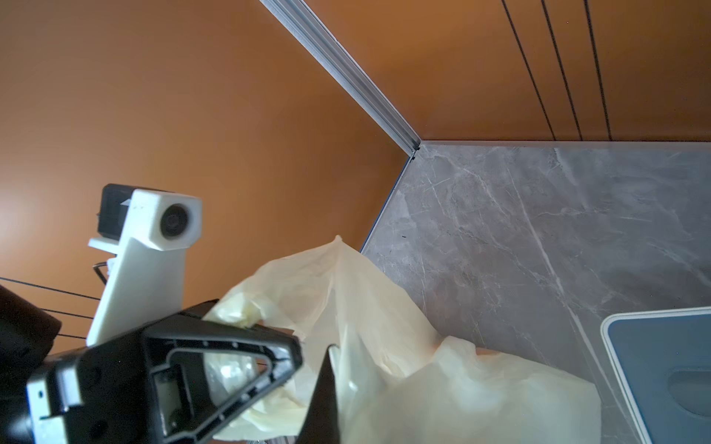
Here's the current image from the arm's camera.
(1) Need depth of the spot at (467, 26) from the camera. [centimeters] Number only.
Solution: 35.4
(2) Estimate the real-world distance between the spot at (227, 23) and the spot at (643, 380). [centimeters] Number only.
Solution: 71.9
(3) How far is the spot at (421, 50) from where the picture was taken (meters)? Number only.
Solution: 0.434
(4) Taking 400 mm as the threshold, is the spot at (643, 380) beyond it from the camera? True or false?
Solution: False
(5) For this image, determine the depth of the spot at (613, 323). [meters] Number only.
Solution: 0.256
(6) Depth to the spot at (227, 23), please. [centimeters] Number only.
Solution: 45.8
